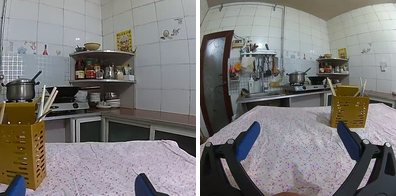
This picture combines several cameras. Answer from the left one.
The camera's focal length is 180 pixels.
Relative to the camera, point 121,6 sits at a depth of 2.1 meters.
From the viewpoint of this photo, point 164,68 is 1.8 meters away.
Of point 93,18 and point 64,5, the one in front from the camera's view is point 64,5.
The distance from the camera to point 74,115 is 1.4 meters.
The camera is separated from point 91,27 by 2.3 meters.
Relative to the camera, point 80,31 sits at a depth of 2.2 meters.
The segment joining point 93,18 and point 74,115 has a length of 1.6 meters.
